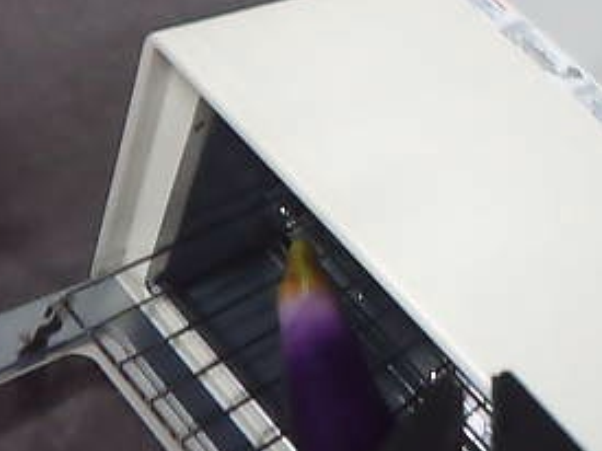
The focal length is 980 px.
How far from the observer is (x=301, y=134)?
41.9 cm

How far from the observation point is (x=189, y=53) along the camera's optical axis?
0.431 metres

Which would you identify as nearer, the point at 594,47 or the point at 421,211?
the point at 421,211

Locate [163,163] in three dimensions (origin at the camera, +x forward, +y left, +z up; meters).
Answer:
(0.472, 0.062, 0.029)

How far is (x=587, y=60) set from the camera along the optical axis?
0.801 m

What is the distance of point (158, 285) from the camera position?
529 mm

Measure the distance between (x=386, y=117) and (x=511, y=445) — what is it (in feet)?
1.153

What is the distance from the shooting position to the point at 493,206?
422mm

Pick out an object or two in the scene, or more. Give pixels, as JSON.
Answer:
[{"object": "eggplant", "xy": [318, 382]}]

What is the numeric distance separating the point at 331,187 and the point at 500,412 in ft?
0.983

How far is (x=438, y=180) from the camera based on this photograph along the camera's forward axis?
16.65 inches

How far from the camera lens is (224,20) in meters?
0.454

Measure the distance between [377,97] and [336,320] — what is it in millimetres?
103

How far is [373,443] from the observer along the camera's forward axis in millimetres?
423

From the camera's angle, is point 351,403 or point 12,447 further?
point 12,447

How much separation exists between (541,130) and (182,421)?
0.240 meters

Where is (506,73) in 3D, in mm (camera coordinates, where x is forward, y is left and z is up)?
(494, -104, 78)

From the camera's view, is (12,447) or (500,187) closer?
(500,187)
